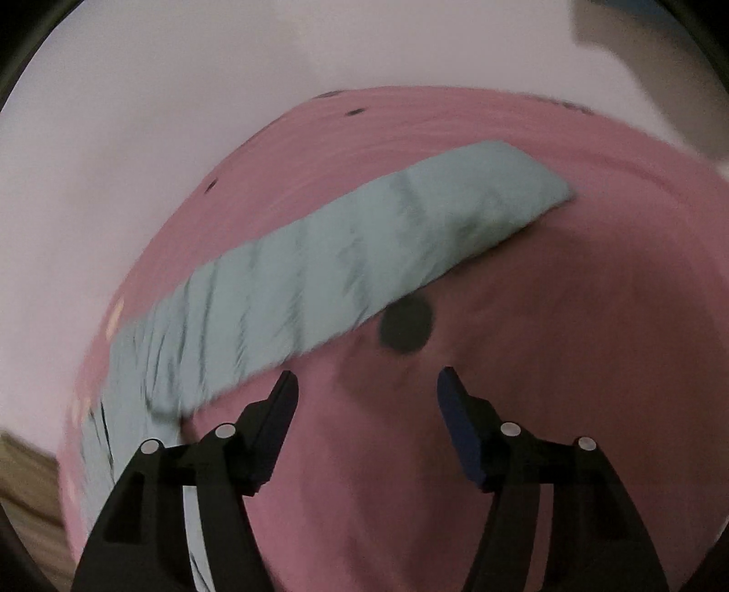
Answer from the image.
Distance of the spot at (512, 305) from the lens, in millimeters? 153 millimeters
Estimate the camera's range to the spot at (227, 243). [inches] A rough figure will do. 14 inches
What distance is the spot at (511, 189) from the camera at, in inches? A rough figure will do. 7 inches
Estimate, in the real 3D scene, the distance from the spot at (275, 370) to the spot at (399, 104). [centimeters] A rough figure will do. 43 centimeters
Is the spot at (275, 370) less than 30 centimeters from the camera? yes
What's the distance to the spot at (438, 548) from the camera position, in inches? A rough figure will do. 4 inches
